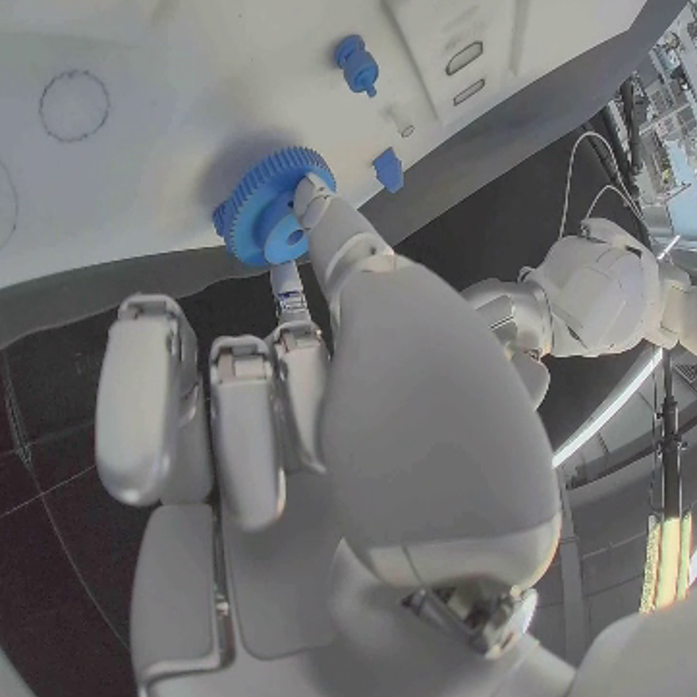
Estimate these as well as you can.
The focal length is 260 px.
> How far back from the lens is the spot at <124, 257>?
About 12.3 centimeters.
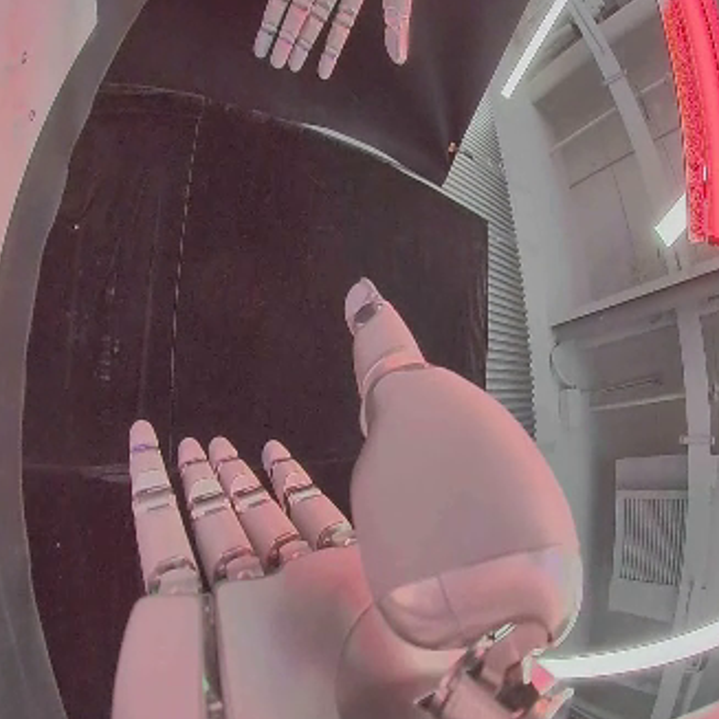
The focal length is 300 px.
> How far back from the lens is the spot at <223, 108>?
About 71.9 centimeters.
